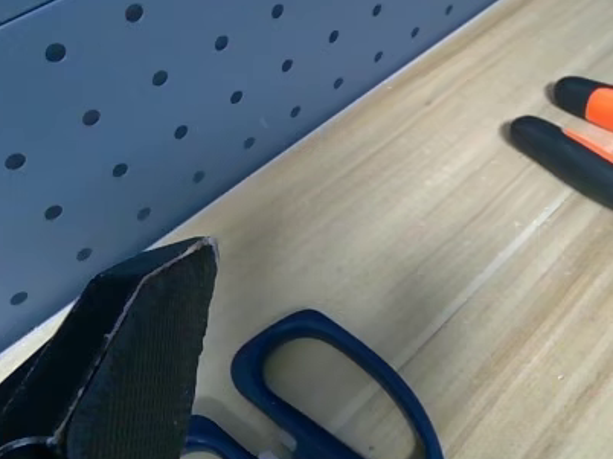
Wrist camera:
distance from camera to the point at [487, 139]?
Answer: It's roughly 25.1 centimetres from the lens.
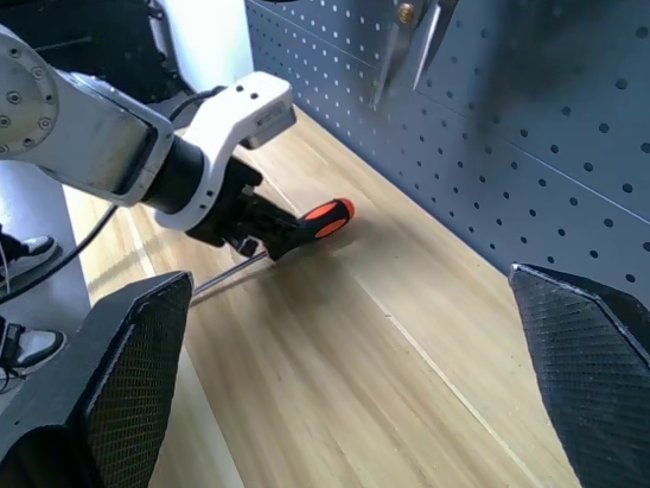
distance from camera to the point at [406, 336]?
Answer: It's roughly 32.4 centimetres from the lens.
